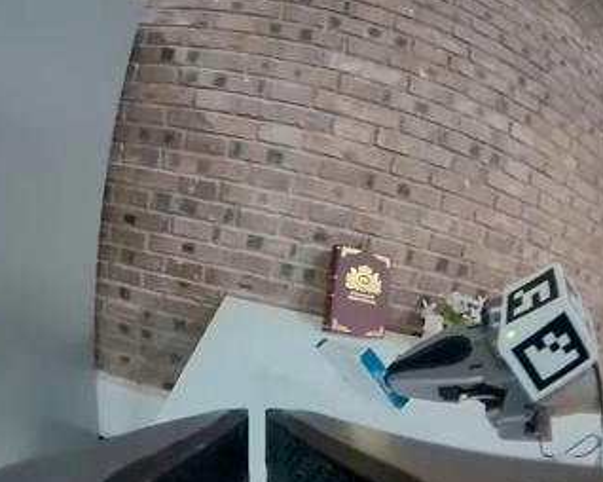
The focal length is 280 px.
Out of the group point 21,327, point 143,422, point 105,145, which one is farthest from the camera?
point 143,422

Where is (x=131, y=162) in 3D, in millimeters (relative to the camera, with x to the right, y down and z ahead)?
(-460, -227, 690)

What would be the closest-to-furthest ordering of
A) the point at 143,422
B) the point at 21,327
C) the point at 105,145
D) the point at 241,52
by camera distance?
1. the point at 21,327
2. the point at 105,145
3. the point at 241,52
4. the point at 143,422

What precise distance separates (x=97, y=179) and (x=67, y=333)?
40.0 centimetres

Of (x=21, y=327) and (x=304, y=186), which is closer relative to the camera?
(x=21, y=327)

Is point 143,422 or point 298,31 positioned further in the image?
point 143,422

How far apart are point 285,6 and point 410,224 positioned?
0.694m

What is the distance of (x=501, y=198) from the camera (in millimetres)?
821

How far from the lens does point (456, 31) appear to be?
734 millimetres

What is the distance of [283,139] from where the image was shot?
73.1 centimetres

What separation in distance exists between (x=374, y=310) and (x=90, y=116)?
0.818 metres

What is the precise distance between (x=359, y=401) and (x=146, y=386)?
73.1cm

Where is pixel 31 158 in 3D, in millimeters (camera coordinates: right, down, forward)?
(-458, -156, 355)

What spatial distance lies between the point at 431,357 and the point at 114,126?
884 mm

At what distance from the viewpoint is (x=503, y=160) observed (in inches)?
31.69

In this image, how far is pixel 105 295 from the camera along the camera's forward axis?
28.85 inches

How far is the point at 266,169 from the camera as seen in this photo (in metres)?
0.737

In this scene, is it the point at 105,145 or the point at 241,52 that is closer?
the point at 105,145

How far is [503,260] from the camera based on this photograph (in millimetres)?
853

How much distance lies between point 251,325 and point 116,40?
75.0 cm

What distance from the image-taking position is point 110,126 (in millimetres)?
593

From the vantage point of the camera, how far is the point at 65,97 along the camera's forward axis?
40.5 centimetres

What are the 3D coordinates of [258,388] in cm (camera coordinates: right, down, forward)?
(-6.3, 23.5, 41.7)
